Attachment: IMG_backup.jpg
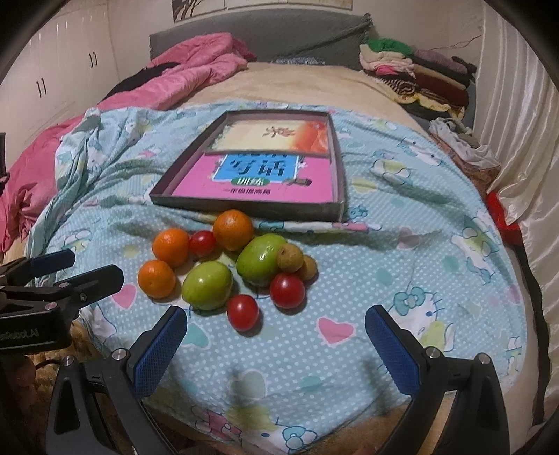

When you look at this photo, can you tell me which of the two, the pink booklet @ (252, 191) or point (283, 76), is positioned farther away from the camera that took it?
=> point (283, 76)
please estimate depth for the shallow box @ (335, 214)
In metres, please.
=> about 0.20 metres
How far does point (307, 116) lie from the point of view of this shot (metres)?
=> about 0.39 metres
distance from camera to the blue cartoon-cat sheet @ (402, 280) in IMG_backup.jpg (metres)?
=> about 0.19 metres
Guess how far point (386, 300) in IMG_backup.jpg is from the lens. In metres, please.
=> about 0.18 metres
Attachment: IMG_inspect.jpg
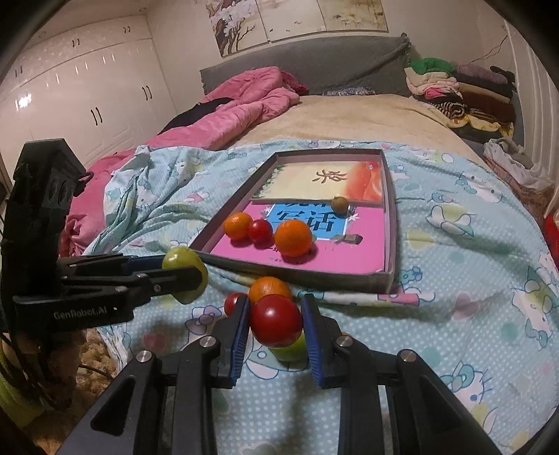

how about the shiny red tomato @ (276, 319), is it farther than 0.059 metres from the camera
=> yep
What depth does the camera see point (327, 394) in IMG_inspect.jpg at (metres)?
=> about 0.14 metres
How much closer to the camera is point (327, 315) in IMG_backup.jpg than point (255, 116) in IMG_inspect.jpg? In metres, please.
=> 0.71 metres
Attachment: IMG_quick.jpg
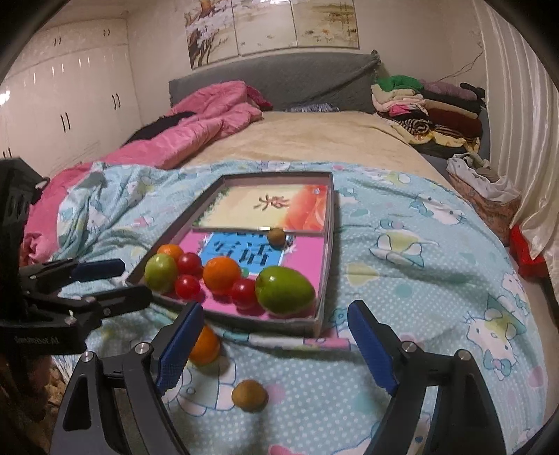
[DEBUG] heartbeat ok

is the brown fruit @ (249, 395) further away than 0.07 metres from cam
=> yep
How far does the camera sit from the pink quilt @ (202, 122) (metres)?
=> about 0.82 metres
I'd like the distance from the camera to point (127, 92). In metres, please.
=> about 1.71 metres
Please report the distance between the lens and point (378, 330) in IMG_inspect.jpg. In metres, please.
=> about 0.16 metres
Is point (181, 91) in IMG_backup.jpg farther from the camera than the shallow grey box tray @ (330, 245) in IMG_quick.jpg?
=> yep
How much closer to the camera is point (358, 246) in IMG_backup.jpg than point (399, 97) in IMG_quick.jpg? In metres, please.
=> 0.87 metres
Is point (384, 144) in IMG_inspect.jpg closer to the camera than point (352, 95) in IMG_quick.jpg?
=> yep
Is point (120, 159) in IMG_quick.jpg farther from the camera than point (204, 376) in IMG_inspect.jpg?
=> yep
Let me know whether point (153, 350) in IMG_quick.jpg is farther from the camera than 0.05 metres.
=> yep
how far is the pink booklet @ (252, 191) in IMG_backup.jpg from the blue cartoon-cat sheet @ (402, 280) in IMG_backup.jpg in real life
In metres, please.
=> about 0.20 metres
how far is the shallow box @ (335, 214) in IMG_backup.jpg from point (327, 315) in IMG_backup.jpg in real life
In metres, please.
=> about 0.10 metres
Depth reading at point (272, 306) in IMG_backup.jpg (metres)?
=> about 0.19 metres
